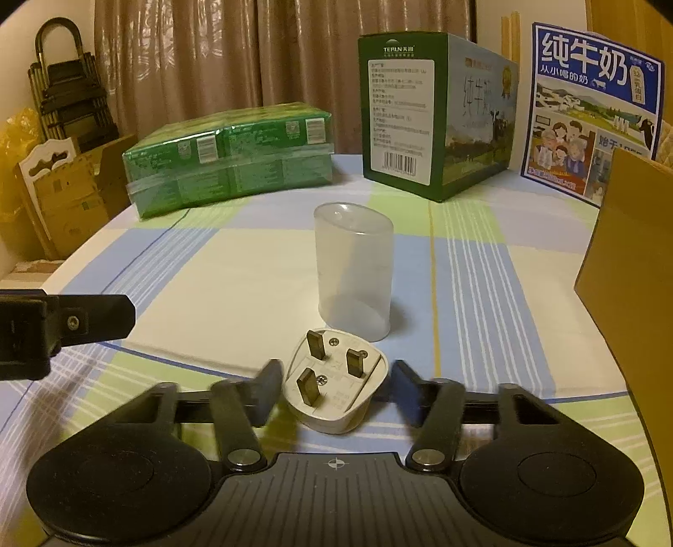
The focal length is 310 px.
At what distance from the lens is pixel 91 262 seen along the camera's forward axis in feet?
0.94

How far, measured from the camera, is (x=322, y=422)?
0.12 meters

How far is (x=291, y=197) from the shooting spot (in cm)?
37.4

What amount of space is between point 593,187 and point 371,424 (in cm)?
50.1

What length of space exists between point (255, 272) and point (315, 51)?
1242 mm

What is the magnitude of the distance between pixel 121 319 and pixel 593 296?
12.09 inches

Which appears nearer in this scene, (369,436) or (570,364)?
(369,436)

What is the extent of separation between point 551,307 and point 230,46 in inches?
59.42

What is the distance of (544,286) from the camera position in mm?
225

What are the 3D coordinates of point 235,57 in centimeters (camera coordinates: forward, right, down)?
(106.1, -45.0, -103.8)

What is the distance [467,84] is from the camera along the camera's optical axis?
285mm

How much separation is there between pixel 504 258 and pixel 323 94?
122.2cm

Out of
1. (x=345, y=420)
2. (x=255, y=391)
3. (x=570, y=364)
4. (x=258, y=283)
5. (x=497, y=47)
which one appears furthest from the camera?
(x=497, y=47)

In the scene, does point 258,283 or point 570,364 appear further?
point 258,283

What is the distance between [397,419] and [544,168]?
49.1 centimetres

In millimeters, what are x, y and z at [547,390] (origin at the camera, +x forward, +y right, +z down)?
(151, 126, 59)

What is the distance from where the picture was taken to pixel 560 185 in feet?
1.31

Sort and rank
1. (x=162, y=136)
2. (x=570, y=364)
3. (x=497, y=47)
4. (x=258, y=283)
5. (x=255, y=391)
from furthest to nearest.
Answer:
1. (x=497, y=47)
2. (x=162, y=136)
3. (x=258, y=283)
4. (x=570, y=364)
5. (x=255, y=391)

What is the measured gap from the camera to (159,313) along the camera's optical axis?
0.22 meters

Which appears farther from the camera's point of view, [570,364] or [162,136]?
[162,136]

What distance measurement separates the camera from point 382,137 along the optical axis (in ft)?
1.18

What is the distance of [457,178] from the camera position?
1.174 feet

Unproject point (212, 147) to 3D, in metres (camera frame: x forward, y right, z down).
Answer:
(0.326, -0.148, -0.171)
